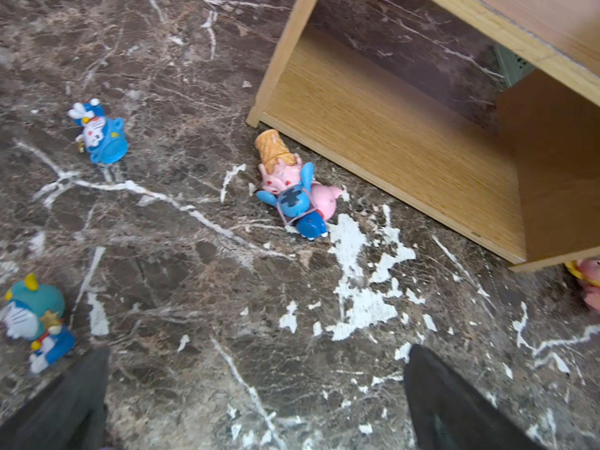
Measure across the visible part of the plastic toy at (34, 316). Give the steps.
Real span ≈ 4.7 cm
Endpoints: (14, 285), (61, 356)
Apparent span = √((61 − 14)² + (356 − 285)²) = 85 px
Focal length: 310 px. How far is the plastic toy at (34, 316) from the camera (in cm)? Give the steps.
Distance from the camera = focal length × real span / apparent span = 310 × 4.7 / 85 = 17.1 cm
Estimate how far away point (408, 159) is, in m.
0.32
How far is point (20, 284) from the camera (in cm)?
18.2
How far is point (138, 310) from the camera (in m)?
0.21
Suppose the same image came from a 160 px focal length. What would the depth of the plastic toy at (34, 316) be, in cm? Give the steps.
Distance from the camera = focal length × real span / apparent span = 160 × 4.7 / 85 = 8.8 cm
